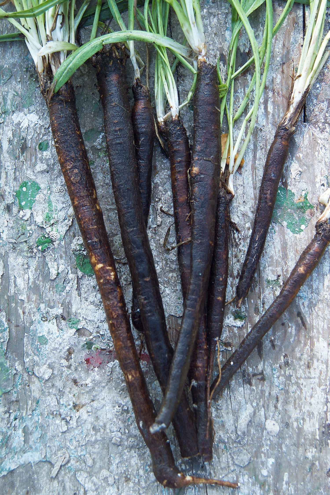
The bigger of the two, the tapered root tip seen at <211, 481> or the long dark taproot seen at <138, 229>, is the long dark taproot.
The actual distance between the long dark taproot seen at <138, 229> and the green leaf seen at <108, 40> is close to 123 mm.
End to end, the black salsify root seen at <108, 275> spans about 290 mm.
The real-world distance between the black salsify root seen at <108, 275> and the tapered root tip seen at <211, 481> is approximately 147 mm.
